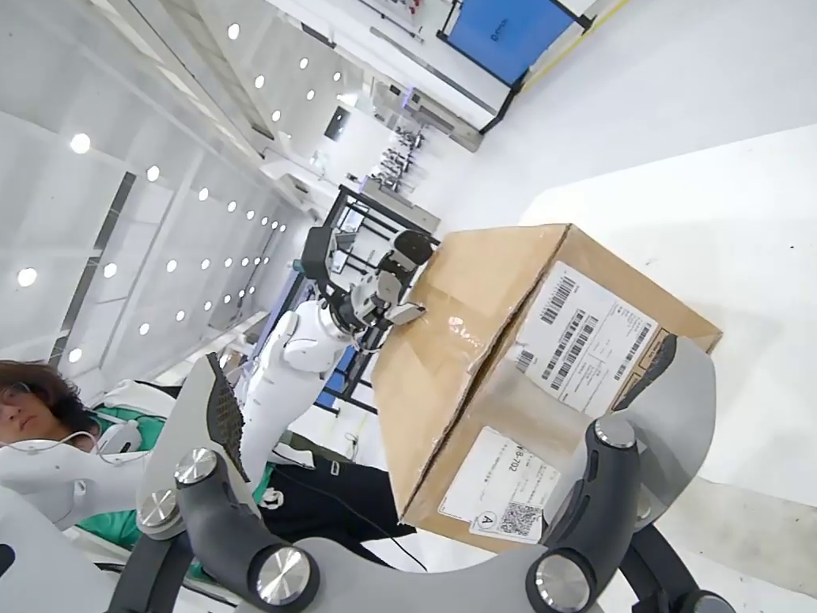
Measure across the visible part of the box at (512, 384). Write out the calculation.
Actual size ≈ 23.8 cm
Edge pixels: (413, 524), (608, 251)
Size in pixels = √((608 − 413)² + (524 − 251)²) = 335 px
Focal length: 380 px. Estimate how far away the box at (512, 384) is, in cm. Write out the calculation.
Distance from the camera = focal length × actual size ÷ size in pixels = 380 × 23.8 ÷ 335 = 27.0 cm
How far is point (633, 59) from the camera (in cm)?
215.8
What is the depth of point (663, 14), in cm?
204.4
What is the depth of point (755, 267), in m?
0.278
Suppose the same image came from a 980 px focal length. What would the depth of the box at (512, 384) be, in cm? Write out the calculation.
Distance from the camera = focal length × actual size ÷ size in pixels = 980 × 23.8 ÷ 335 = 69.6 cm
